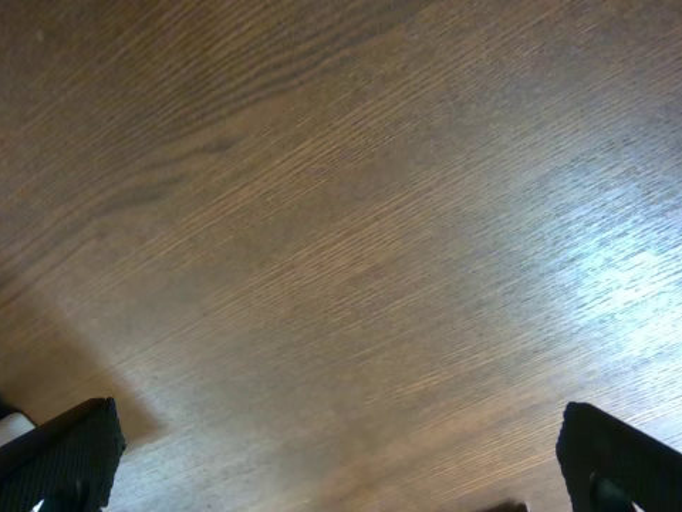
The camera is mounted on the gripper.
quick check: the point at (353, 172) or the point at (98, 299) closer to cam? the point at (353, 172)
How far from the point at (353, 172) is the point at (363, 98)? Around 3.8 cm.
What's the spatial distance between the point at (253, 450) and the point at (14, 175)? About 23.4 cm apart.
